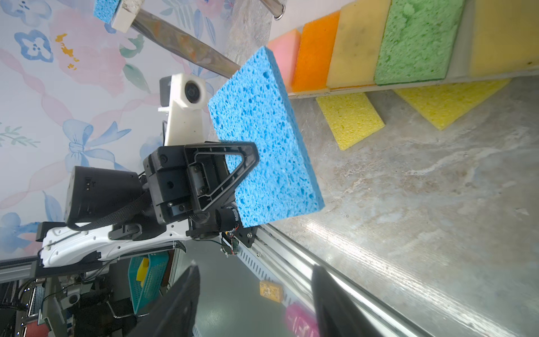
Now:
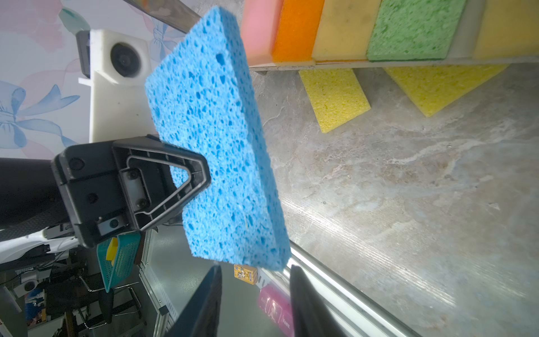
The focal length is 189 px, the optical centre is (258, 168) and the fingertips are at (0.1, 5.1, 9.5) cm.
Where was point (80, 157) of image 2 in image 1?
[165, 154]
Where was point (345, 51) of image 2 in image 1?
[355, 79]
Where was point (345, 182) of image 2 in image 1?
[366, 194]
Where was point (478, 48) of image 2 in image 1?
[472, 67]
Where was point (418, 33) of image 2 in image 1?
[417, 60]
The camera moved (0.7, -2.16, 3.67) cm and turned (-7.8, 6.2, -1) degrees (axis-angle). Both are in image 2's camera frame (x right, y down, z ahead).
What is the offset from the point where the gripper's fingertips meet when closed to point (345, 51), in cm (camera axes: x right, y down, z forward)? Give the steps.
In image 1: (355, 79)
Lens distortion: small
Corrected for the turn = (355, 79) rotated by (7.8, -6.2, 1) degrees = (338, 52)
Parallax in x = 338 − 345 = -7 px, too small to triangulate
Depth by eye ≈ 23.5 cm
Right of the camera ≈ 10.9 cm
Down from the camera ≈ -13.6 cm
From the fingertips = (right, down, depth) − fingertips = (10.9, -13.6, 23.5) − (0.1, 5.1, 9.5) = (10.8, -18.7, 14.0) cm
If I closed now, would that point be between the fingertips? no
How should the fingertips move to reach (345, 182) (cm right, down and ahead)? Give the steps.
In image 1: (366, 194)
Lens distortion: small
Corrected for the turn = (366, 194) rotated by (7.8, -6.2, 1) degrees = (339, 169)
Parallax in y = 169 − 182 = -13 px
Pixels from centre = 169 − 168 = 1 px
Depth = (focal length × move down − pixels from centre × move ahead) / parallax = (189 × (-2.16) − 1 × 3.67) / (-13) = (-408.24 − 3.67) / (-13) = -411.91 / (-13) = 31.7 cm
Right of the camera ≈ 14.8 cm
Down from the camera ≈ 2.1 cm
From the fingertips = (right, down, depth) − fingertips = (14.8, 2.1, 31.7) − (0.1, 5.1, 9.5) = (14.7, -3.0, 22.2) cm
If I closed now, would that point be between the fingertips? no
